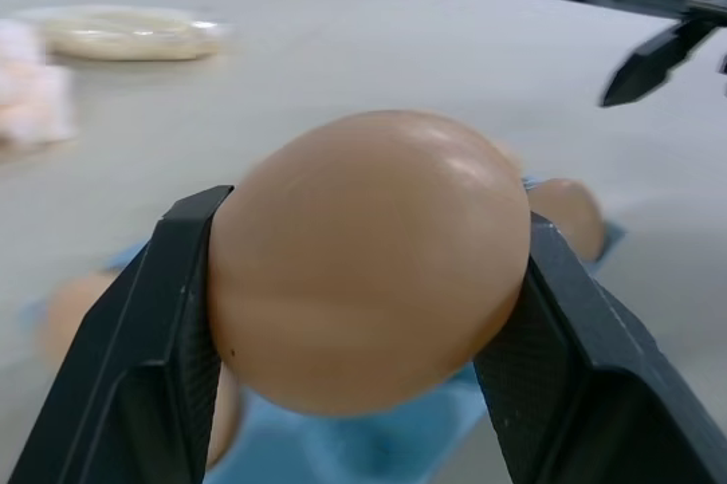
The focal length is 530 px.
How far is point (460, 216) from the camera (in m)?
0.07
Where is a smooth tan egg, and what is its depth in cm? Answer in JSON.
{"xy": [370, 248], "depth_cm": 6.7}
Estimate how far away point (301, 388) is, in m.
0.07
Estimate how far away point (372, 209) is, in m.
0.07
